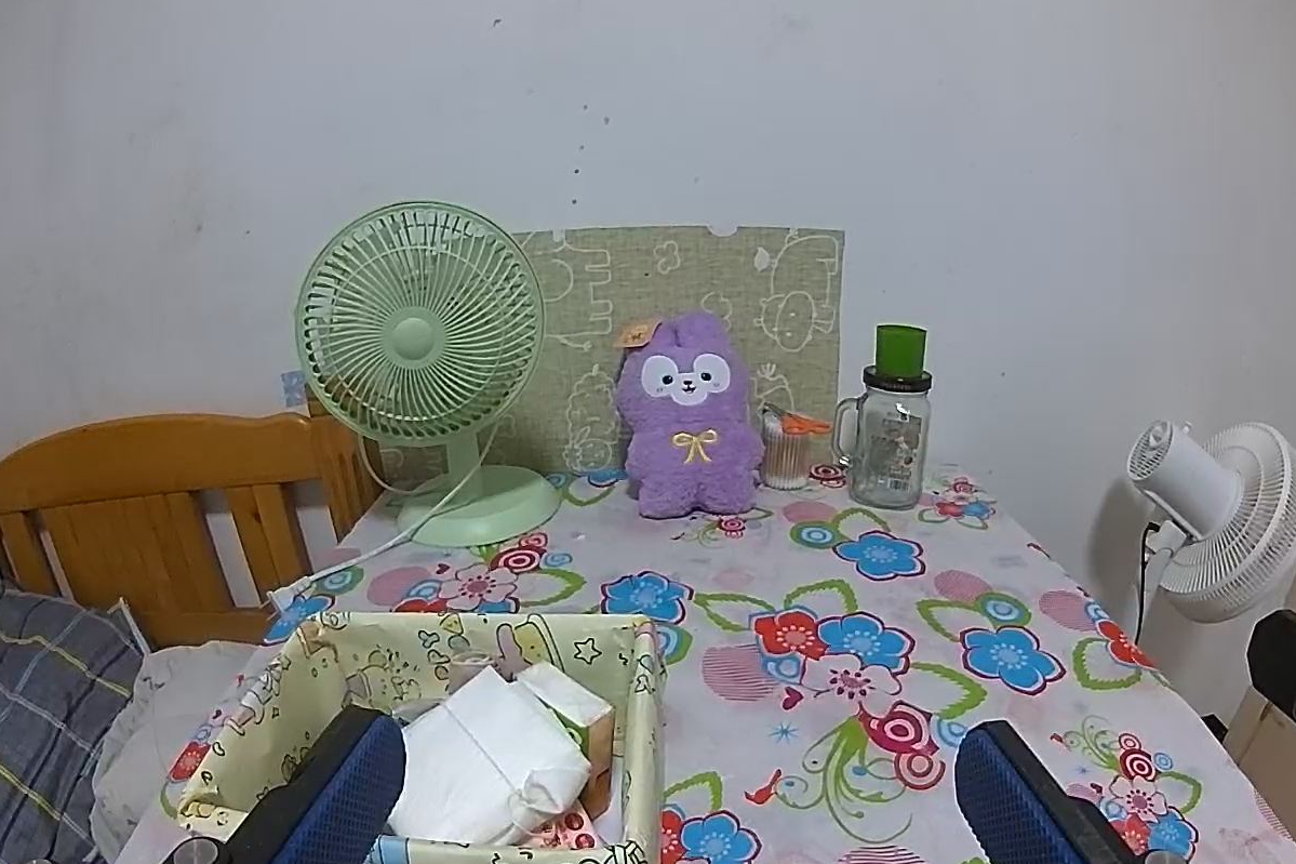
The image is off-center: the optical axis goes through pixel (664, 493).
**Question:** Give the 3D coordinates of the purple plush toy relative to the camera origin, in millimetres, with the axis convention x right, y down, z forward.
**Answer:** (21, -73, 652)

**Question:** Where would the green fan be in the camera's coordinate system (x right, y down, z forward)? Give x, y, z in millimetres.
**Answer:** (-205, -174, 487)

